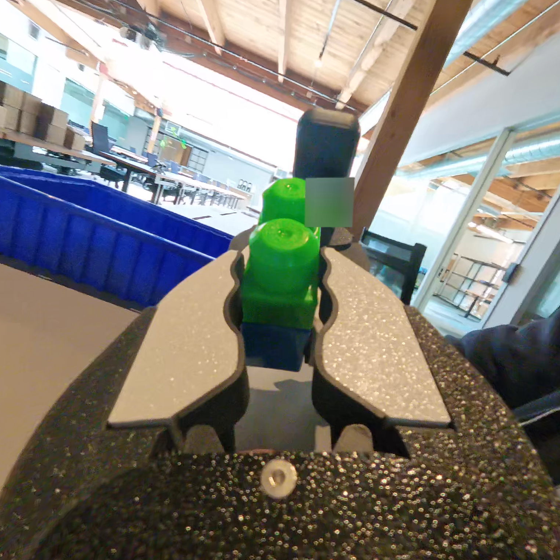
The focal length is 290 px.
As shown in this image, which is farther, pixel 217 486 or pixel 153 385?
pixel 153 385

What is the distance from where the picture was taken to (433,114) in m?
4.226

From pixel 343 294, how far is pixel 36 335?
31.5cm

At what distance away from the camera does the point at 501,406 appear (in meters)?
0.064

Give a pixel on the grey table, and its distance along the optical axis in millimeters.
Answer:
(6,365), 237 millimeters

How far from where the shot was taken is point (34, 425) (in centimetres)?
20.0

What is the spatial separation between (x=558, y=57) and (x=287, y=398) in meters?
3.592

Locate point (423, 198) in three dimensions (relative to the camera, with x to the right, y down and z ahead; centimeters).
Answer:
(191.3, -107.9, 388.2)

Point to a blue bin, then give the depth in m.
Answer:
[82, 232], 0.384 m

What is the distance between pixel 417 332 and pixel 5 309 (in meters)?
0.380

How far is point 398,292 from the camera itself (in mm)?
1074

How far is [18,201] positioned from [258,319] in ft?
1.402

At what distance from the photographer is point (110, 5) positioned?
494.2 cm

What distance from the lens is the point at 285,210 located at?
0.129 metres

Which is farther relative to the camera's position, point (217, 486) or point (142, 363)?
point (142, 363)

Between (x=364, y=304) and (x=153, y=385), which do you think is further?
(x=364, y=304)

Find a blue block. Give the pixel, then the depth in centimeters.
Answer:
(274,346), 12.6 centimeters

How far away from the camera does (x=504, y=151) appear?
2.725 metres

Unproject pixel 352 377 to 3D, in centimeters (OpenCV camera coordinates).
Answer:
(1.7, 2.3, 7.0)

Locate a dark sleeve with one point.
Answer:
(538, 346)

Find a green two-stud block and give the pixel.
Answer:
[280, 270]

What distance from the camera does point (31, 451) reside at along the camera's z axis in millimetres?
57
